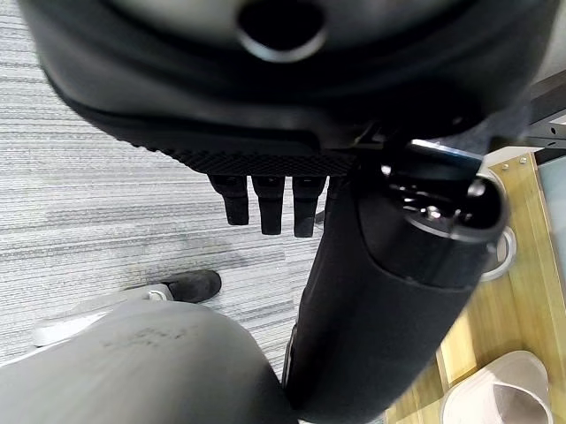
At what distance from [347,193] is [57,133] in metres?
0.630

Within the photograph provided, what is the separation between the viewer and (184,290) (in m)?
0.515

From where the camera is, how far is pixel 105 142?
1.668 ft

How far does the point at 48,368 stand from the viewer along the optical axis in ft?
0.297

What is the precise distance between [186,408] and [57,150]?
599 millimetres

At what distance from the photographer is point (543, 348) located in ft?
1.530

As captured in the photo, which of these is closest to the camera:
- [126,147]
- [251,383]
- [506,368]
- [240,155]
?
[240,155]

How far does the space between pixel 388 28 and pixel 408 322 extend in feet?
0.190

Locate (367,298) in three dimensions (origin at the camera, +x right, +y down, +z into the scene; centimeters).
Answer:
(1.7, 1.8, 6.2)

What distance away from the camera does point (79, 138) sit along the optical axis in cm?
49.4

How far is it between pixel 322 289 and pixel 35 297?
0.611 meters

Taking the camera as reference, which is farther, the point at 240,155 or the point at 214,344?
the point at 214,344

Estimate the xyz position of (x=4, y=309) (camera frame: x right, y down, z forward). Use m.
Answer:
(-0.491, 0.148, 0.444)

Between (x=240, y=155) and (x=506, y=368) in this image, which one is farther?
(x=506, y=368)

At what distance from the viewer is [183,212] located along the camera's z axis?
54.7 centimetres

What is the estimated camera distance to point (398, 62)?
4.2 centimetres

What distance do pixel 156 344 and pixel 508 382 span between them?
516mm

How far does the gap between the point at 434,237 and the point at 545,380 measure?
22.68 inches

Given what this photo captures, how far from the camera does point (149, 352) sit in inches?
3.82

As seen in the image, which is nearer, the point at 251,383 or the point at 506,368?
the point at 251,383

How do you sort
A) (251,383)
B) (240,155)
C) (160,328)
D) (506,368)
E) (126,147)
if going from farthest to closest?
(126,147)
(506,368)
(160,328)
(251,383)
(240,155)

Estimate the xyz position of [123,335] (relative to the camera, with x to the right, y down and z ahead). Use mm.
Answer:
(-69, 45, 108)

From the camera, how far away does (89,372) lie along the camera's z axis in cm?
8.6
